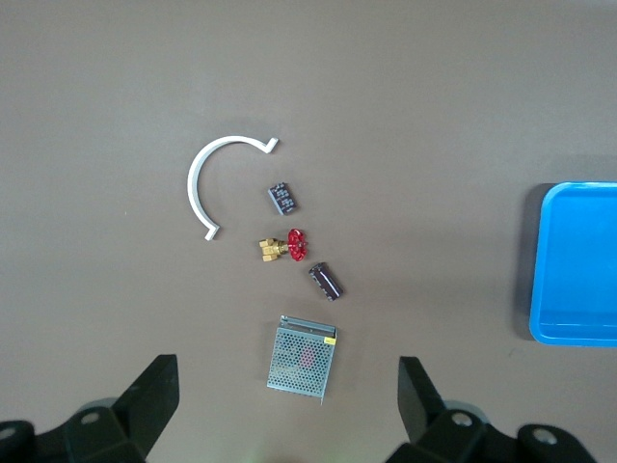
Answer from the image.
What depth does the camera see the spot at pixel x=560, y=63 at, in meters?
~0.569 meters
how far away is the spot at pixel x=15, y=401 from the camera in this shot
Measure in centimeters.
~70.1 centimeters
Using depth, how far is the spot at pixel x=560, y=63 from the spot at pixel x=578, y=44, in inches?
~1.4 inches
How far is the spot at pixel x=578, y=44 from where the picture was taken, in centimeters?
~56.4 centimeters
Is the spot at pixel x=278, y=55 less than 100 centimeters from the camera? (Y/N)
Y
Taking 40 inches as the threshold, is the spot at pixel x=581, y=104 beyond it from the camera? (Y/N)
N
